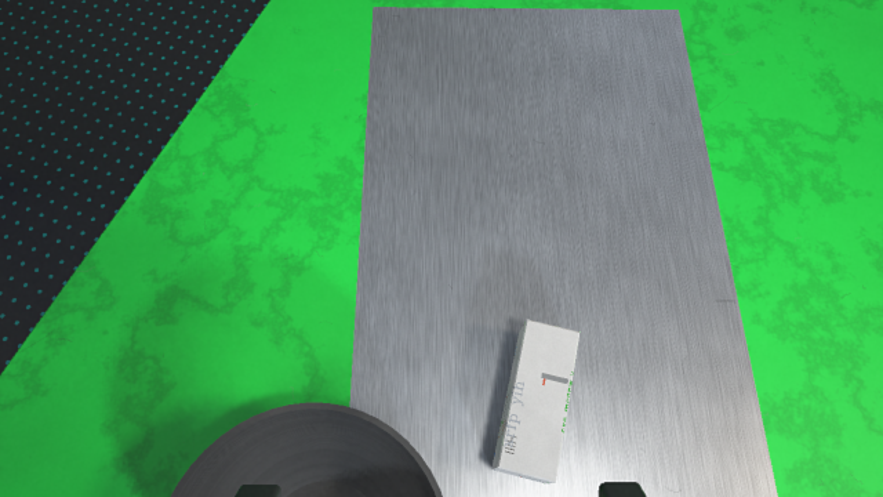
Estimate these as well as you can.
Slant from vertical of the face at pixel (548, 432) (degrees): 90
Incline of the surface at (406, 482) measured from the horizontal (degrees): 55
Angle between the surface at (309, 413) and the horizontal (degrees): 79
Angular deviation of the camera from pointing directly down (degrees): 23
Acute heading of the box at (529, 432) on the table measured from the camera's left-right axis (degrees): 76
